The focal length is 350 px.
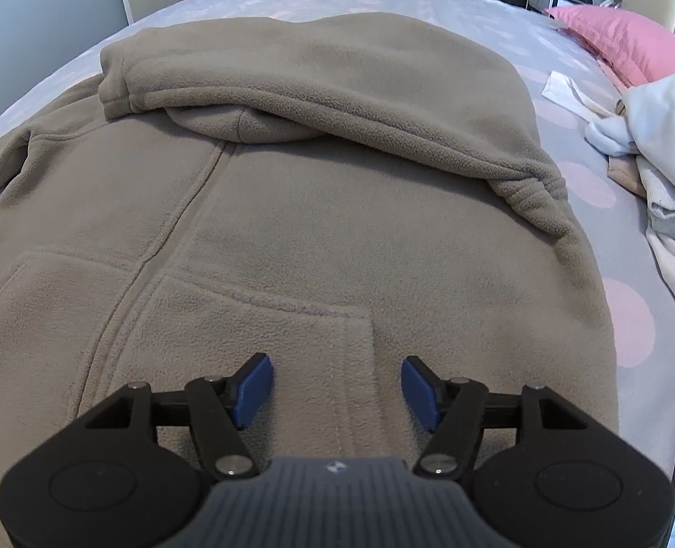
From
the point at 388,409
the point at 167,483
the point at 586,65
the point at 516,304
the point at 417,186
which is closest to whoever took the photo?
the point at 167,483

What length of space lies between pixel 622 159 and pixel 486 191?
0.231 m

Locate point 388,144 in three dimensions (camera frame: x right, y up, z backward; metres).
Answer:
(0.036, 0.091, -0.231)

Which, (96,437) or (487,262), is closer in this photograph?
(96,437)

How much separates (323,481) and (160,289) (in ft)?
0.553

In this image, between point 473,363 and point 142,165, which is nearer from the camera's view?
point 473,363

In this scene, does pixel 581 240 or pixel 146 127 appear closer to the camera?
pixel 581 240

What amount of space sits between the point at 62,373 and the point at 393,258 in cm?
20.9

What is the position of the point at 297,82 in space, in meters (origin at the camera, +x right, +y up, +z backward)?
(-0.029, 0.141, -0.226)

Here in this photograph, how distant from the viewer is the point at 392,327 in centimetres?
17.4

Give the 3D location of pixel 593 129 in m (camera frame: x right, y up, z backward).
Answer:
(0.303, 0.174, -0.303)

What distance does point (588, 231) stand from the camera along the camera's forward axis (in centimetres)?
23.1

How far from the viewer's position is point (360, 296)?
0.606 ft

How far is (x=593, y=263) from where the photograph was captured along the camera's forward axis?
0.571 feet

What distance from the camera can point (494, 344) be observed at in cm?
16.5

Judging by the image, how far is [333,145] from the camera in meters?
0.260

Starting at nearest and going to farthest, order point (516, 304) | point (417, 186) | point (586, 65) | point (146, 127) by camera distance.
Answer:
1. point (516, 304)
2. point (417, 186)
3. point (146, 127)
4. point (586, 65)

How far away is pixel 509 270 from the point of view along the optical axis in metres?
0.193

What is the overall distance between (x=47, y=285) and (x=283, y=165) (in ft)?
0.650

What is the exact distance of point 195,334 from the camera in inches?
6.63

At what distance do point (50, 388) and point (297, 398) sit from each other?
0.488 ft

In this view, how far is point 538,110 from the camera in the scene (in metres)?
0.353

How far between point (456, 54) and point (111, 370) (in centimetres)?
38.4
